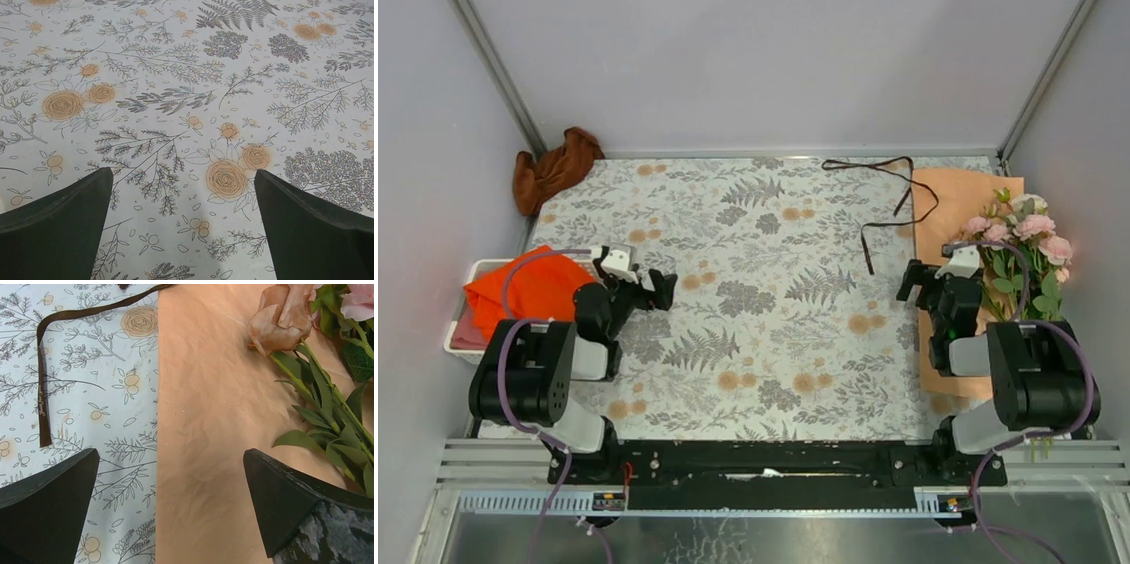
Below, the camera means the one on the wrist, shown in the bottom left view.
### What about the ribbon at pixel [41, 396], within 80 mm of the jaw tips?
No

